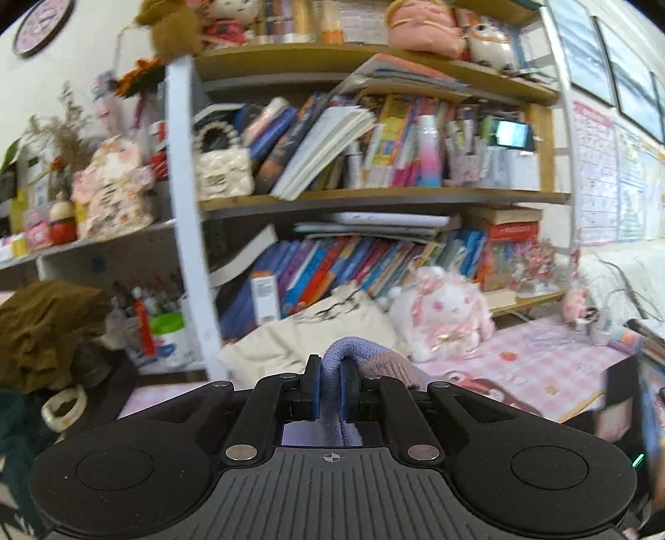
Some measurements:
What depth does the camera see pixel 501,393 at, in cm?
Around 45.2 cm.
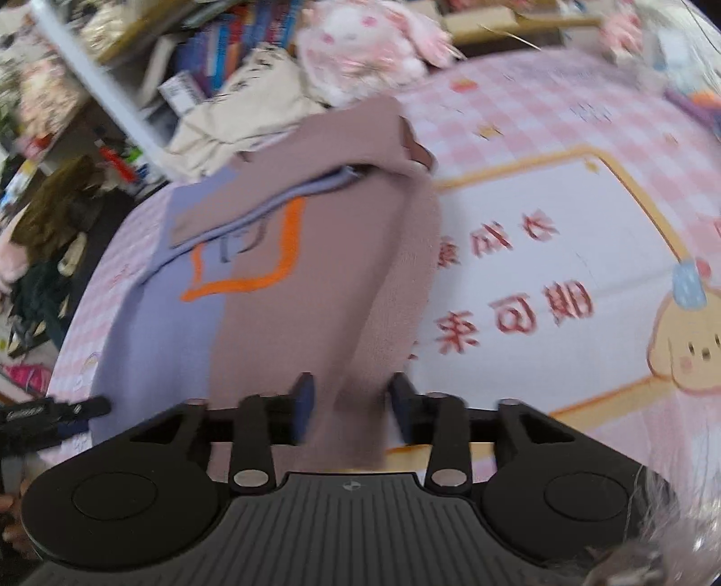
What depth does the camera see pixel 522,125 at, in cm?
Around 27.6 cm.
